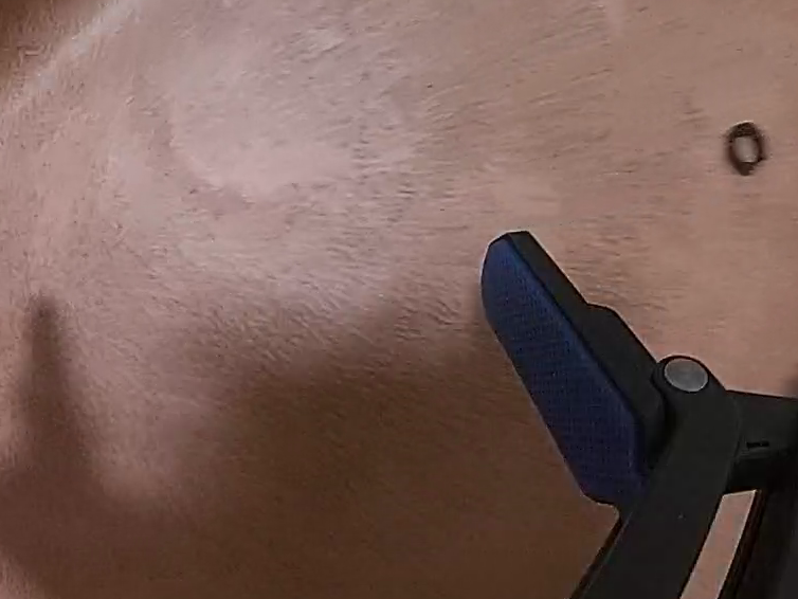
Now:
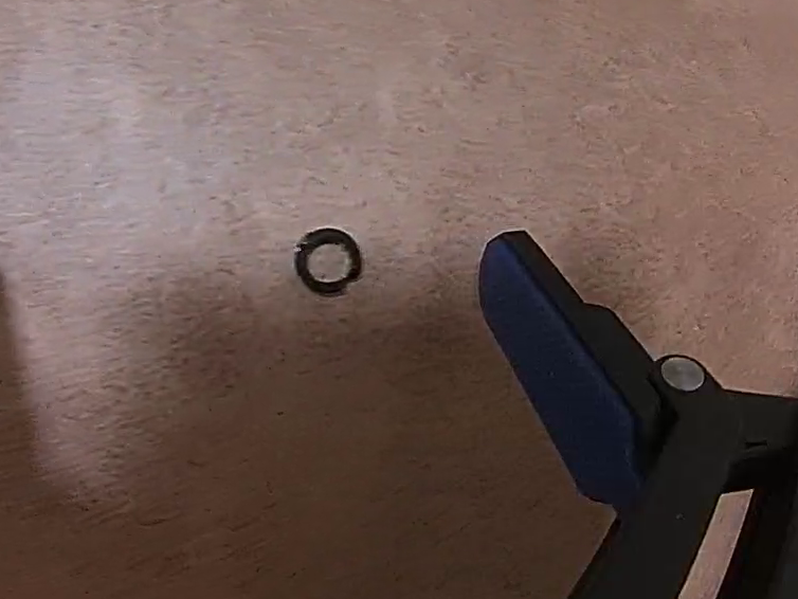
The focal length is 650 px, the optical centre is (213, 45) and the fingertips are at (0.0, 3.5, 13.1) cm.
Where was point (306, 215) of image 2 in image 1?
[731, 113]
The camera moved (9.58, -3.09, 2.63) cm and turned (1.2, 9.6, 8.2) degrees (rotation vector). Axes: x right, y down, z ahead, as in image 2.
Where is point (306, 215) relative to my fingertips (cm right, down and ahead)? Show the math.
In image 1: (731, 113)
Lens distortion: too large to triangulate
Depth ≈ 12.6 cm
Right of the camera = (x - centre x) × depth / focal length = (306 - 213) × 12.6 / 650 = 1.8 cm
Down from the camera = (y - centre y) × depth / focal length = (215 - 45) × 12.6 / 650 = 3.3 cm
Offset = (right, down, depth) - fingertips = (1.8, 3.3, 12.6) - (0.0, 3.5, 13.1) = (1.8, -0.2, -0.5) cm
If I closed now, would that point be between the fingertips? yes
